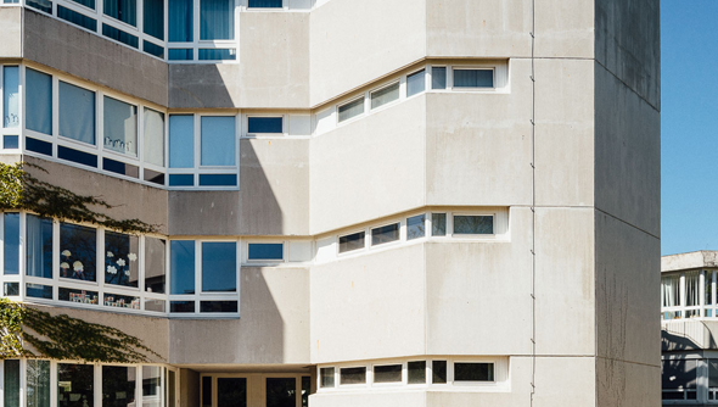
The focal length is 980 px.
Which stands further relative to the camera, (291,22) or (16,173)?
(291,22)

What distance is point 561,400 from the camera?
56.8 feet

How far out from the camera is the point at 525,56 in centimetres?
1800

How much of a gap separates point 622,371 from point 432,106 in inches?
232

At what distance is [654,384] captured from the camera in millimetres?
19844

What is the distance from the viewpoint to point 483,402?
56.5ft

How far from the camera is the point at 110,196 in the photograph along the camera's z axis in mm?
18744

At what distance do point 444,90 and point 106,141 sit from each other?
21.8ft

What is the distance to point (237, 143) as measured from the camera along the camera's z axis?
2049cm

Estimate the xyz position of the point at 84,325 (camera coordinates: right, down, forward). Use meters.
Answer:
(-5.06, 2.26, 17.81)

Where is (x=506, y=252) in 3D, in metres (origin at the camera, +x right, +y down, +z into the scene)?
(2.57, 0.86, 17.61)

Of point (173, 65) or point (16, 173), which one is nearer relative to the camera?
point (16, 173)

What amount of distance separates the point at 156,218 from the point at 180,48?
379 cm

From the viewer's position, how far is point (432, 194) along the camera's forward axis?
17577 mm

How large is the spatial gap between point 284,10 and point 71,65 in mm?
5001

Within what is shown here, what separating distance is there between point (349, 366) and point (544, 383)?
3.86m

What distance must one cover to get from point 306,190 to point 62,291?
5.42 meters

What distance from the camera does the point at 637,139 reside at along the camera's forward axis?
1974cm

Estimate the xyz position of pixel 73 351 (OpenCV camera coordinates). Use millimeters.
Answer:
(-5164, 2686, 17480)

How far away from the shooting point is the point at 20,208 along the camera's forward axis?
16.9m
